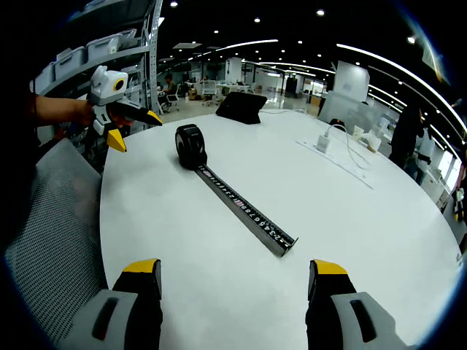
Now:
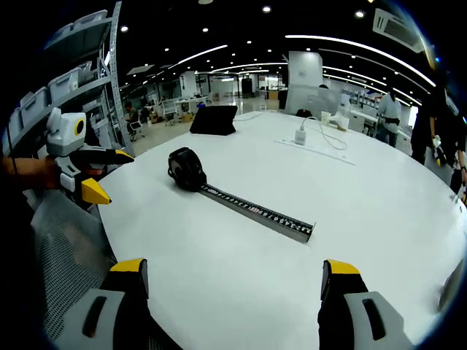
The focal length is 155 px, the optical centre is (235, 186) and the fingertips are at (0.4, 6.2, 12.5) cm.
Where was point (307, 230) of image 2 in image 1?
[286, 244]
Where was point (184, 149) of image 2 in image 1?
[192, 125]
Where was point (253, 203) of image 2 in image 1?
[240, 196]
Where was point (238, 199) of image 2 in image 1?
[228, 187]
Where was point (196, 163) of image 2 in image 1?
[197, 141]
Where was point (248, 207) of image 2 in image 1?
[234, 198]
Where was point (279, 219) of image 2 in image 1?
[261, 220]
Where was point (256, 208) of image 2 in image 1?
[241, 201]
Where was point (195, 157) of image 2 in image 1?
[200, 136]
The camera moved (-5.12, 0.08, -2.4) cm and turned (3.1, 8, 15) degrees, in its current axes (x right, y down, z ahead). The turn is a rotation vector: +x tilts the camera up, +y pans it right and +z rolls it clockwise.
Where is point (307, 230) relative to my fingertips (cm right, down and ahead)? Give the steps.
Same point in image 1: (286, 244)
Lens distortion: too large to triangulate
Depth: about 20.9 cm
Right of the camera: about 10.9 cm
Down from the camera: about 6.7 cm
Offset = (right, down, depth) - fingertips = (10.9, 6.7, 20.9) - (0.4, 6.2, 12.5) = (10.5, 0.5, 8.4) cm
Is that point where the fingertips would close? no
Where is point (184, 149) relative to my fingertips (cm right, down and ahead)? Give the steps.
Same point in image 1: (192, 125)
Lens distortion: too large to triangulate
Depth: about 30.9 cm
Right of the camera: about -10.8 cm
Down from the camera: about -7.9 cm
Offset = (right, down, depth) - fingertips = (-10.8, -7.9, 30.9) - (0.4, 6.2, 12.5) = (-11.2, -14.1, 18.4) cm
Is that point where the fingertips would close? no
